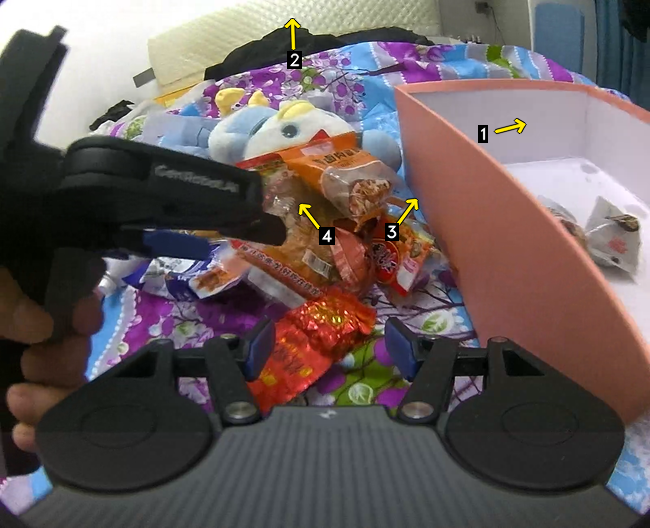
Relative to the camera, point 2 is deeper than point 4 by 1141 millimeters.
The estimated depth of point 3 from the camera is 319 millimeters.
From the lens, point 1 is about 310 millimeters away.
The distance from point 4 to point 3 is 134 millimeters.
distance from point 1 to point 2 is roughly 1699 millimeters
